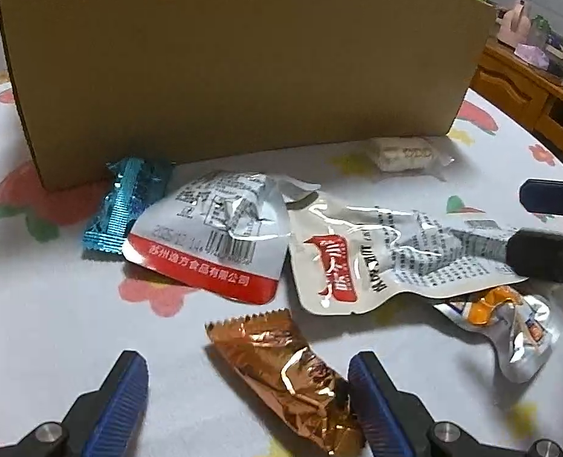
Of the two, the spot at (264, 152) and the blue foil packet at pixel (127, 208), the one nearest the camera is the blue foil packet at pixel (127, 208).
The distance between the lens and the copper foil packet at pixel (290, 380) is 10 cm.
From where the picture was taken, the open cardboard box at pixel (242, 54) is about 17 cm away.
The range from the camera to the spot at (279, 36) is 17 cm.
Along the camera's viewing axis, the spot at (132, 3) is 13 cm out.
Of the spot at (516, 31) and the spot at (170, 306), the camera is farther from the spot at (516, 31).
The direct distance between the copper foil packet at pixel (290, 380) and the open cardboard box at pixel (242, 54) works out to 15 cm.
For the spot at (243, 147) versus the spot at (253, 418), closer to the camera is the spot at (253, 418).
